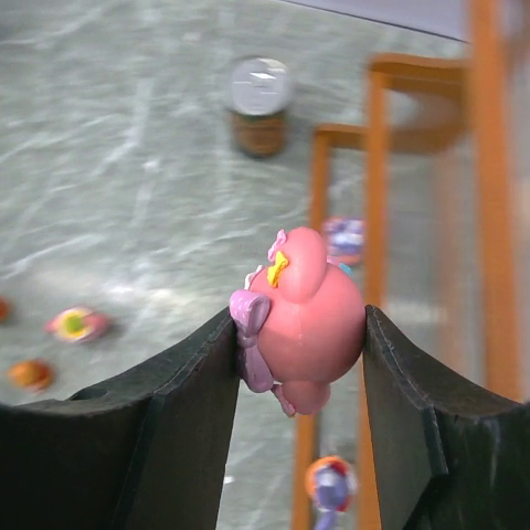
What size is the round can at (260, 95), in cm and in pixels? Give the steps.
True size ≈ 11.3 cm
Edges: (255, 155), (264, 58)
Apparent size = sqrt((264 - 255)^2 + (155 - 58)^2) = 97 px
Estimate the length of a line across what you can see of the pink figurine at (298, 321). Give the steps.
True size ≈ 4.7 cm
Edges: (250, 387), (339, 267)
Apparent size = sqrt((339 - 250)^2 + (387 - 267)^2) = 149 px
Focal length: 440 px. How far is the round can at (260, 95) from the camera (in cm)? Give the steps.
Depth = focal length * true size / apparent size = 440 * 11.3 / 97 = 51.3 cm
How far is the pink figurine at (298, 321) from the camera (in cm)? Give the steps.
Depth = focal length * true size / apparent size = 440 * 4.7 / 149 = 13.9 cm
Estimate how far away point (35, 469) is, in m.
0.05
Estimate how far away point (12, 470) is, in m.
0.04
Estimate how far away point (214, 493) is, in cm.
10.8
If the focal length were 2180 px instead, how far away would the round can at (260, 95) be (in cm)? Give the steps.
Depth = focal length * true size / apparent size = 2180 * 11.3 / 97 = 254.0 cm
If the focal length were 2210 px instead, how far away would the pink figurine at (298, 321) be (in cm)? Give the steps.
Depth = focal length * true size / apparent size = 2210 * 4.7 / 149 = 69.7 cm
